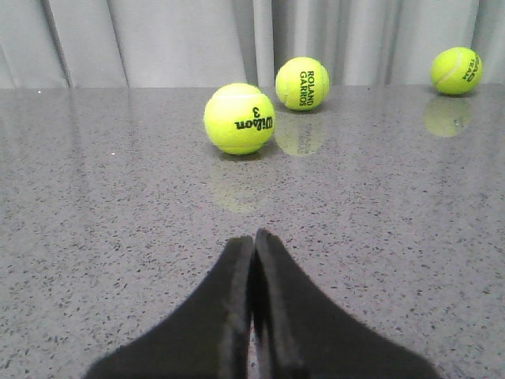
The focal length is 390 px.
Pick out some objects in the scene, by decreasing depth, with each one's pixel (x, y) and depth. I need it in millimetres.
- yellow tennis ball: [458, 69], 523 mm
- yellow tennis ball: [301, 84], 469 mm
- yellow tennis ball: [239, 118], 342 mm

